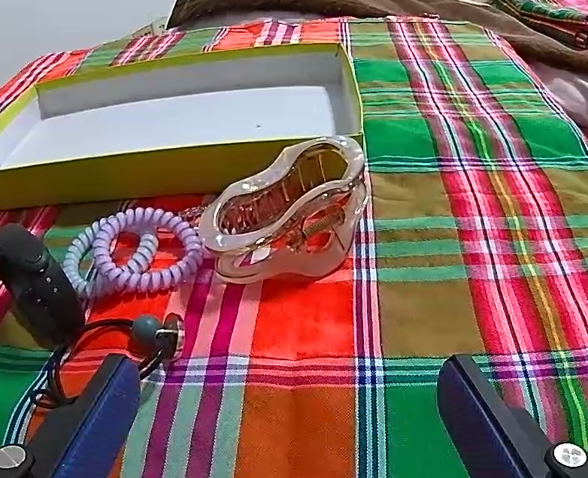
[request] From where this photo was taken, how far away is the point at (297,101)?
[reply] Approximately 34.0 centimetres.
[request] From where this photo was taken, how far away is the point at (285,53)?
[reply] Approximately 35.7 centimetres.
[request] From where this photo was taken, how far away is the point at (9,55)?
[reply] Approximately 89.2 centimetres.
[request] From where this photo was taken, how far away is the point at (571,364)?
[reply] Approximately 16.2 centimetres.
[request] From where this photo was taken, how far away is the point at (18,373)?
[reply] Approximately 17.9 centimetres.
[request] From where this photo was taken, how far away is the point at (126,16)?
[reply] Approximately 120.5 centimetres.
